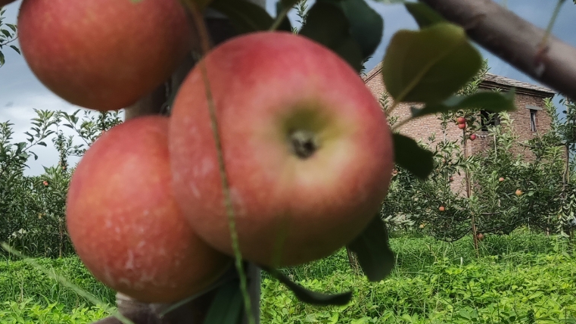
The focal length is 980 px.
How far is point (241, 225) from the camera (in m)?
0.309
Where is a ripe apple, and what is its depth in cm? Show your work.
Pixel: (278, 150)
Opposite edges: (226, 43), (331, 253)
Size in pixels = sqrt((331 - 226)**2 + (253 - 43)**2) = 235 px
Physical size ~ 7.5 cm
Depth = focal length * physical size / size in pixels = 980 * 7.5 / 235 = 31.3 cm
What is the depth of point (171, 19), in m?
0.343
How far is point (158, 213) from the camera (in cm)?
33.6
